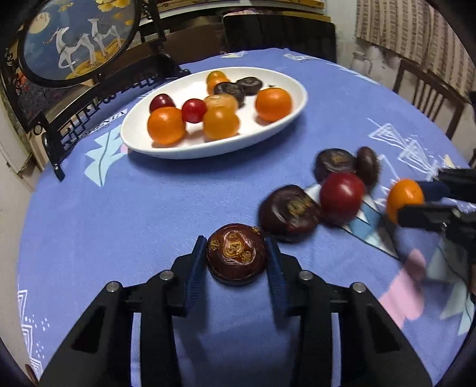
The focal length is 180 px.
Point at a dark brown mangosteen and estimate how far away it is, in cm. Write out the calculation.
Position in the image: (236, 253)
Edge pixels: (236, 223), (236, 285)
Size in pixels = 285 - 223 = 62 px
True size ≈ 4.0 cm
Depth = focal length * true size / size in pixels = 180 * 4.0 / 62 = 11.6 cm
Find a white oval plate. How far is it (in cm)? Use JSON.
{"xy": [252, 134], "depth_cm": 14.7}
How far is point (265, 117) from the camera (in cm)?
19.0
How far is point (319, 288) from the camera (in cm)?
6.6
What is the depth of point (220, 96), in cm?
19.3
